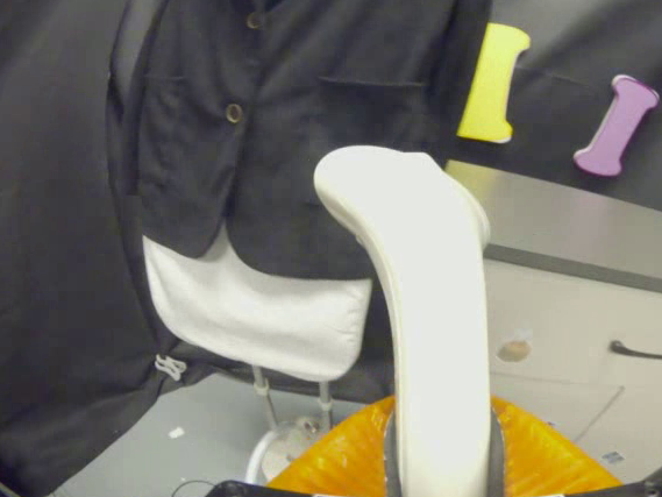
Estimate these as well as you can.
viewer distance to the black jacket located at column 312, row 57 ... 35.2 cm
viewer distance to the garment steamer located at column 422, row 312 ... 11.4 cm
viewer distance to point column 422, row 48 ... 32.9 cm
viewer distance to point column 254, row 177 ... 40.6 cm
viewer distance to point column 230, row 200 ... 42.1 cm
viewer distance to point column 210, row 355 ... 150.2 cm
